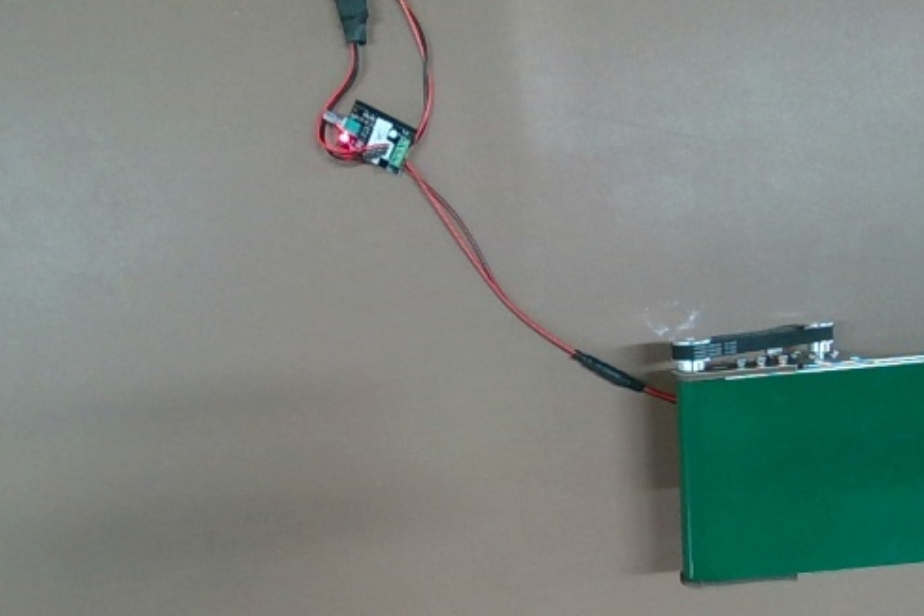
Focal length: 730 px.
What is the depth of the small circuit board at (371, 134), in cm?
52.1
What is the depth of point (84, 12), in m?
0.516
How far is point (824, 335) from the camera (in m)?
0.524
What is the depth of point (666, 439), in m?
0.578
